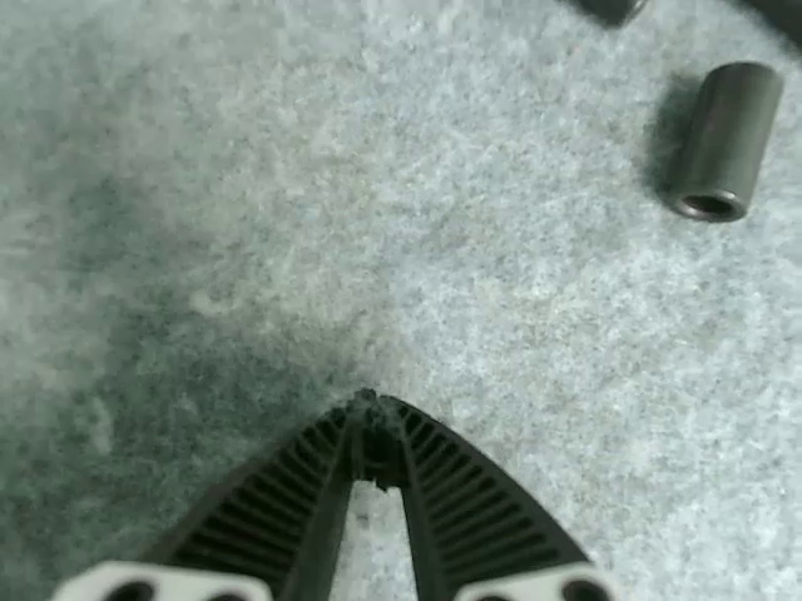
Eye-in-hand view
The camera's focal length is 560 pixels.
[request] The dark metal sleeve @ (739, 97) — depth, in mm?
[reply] Close to 130 mm.
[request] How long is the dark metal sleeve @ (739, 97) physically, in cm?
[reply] Roughly 3.6 cm.
